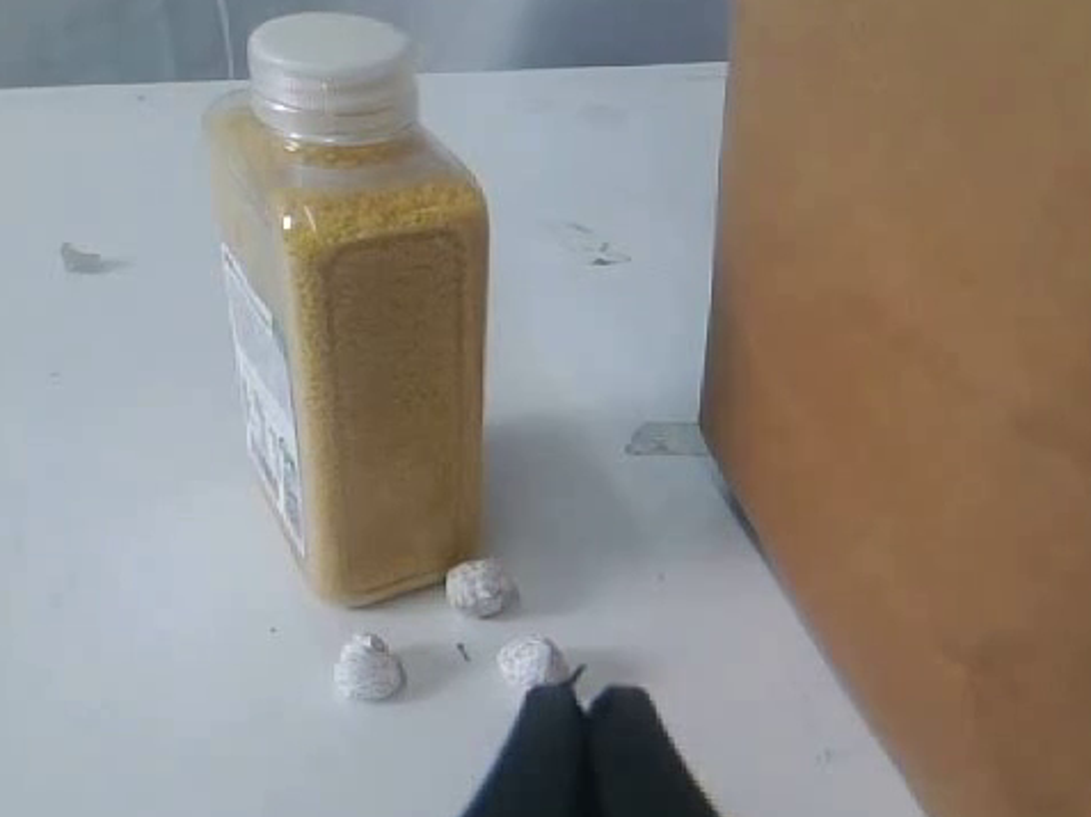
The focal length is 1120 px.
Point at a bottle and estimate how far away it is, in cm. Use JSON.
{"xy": [353, 312], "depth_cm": 27.3}
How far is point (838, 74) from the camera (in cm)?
25.7
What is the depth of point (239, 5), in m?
0.697
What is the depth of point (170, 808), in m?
0.276
